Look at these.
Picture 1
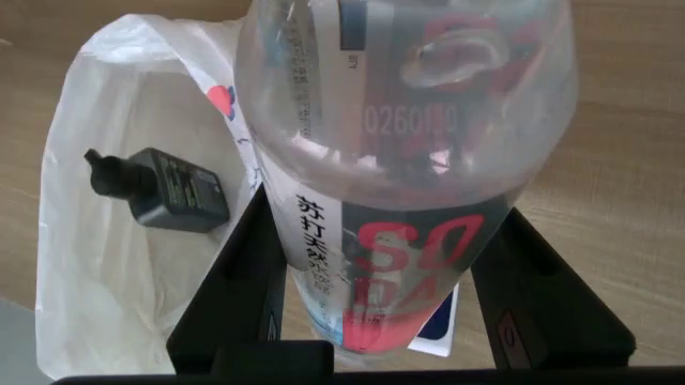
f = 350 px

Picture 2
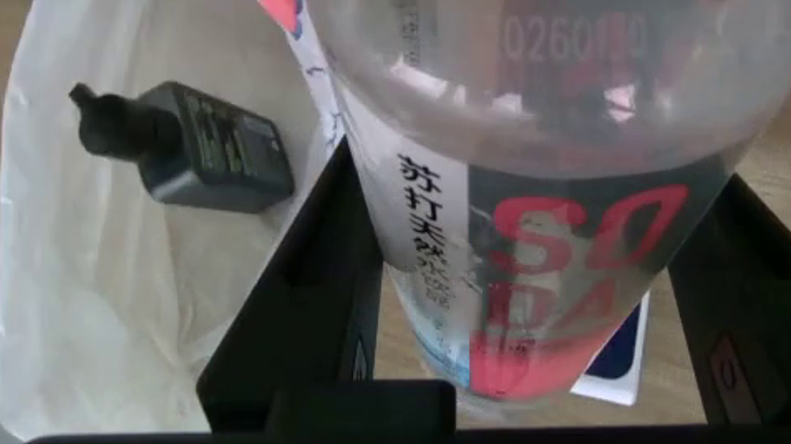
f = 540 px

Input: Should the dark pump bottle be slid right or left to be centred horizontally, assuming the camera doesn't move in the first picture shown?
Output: right
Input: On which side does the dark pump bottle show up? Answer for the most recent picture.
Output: left
